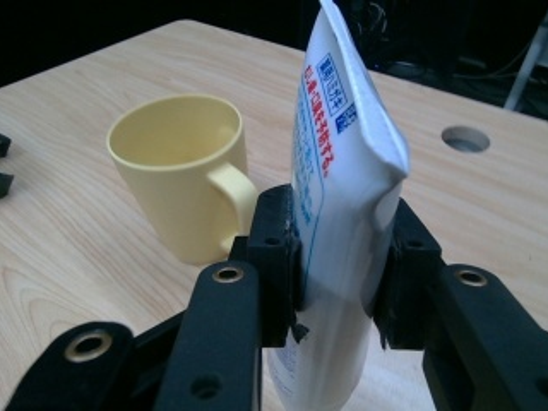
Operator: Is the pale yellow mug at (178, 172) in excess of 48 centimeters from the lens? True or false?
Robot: false
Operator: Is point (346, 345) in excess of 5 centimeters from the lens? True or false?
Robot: true
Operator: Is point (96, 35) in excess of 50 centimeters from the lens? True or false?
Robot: true
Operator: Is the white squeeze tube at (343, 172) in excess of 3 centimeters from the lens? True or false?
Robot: true
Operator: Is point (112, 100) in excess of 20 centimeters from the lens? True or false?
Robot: true
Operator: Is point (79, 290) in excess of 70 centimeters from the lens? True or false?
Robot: false
